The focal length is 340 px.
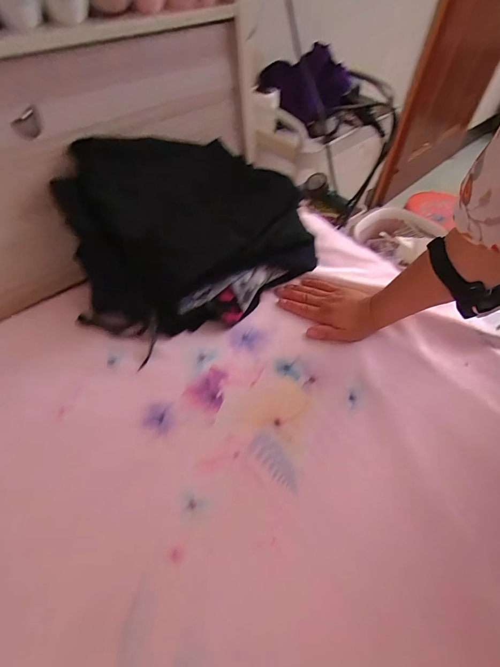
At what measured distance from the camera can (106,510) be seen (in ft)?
1.297

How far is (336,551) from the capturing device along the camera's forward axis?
369mm

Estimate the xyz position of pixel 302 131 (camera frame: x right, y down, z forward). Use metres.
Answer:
(0.114, -0.442, 0.751)

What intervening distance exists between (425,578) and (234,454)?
0.236 metres

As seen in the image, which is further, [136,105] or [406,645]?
[136,105]

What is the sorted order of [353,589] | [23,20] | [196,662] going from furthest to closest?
1. [23,20]
2. [353,589]
3. [196,662]

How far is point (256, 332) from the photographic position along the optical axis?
0.539 meters

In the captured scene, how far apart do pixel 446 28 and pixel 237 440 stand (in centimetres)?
166.6

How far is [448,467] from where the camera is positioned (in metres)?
0.426

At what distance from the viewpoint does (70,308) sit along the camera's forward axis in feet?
1.753

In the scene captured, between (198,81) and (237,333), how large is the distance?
0.433 metres

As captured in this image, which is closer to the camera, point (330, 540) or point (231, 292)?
point (330, 540)

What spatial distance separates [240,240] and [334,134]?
1.472 feet

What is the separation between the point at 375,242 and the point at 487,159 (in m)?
0.867

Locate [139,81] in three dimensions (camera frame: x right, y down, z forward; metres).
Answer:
(-0.162, -0.373, 0.507)

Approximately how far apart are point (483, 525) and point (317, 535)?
7.45 inches

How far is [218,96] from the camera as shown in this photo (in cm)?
62.8

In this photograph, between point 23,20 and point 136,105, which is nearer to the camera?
point 23,20

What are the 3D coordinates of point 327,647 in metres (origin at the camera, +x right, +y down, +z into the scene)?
(0.071, 0.288, 0.315)

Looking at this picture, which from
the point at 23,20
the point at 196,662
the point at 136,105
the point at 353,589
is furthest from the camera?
the point at 136,105

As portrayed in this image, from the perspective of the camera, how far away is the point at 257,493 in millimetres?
400

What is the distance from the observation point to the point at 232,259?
534 mm

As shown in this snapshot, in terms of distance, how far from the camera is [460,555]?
367 mm
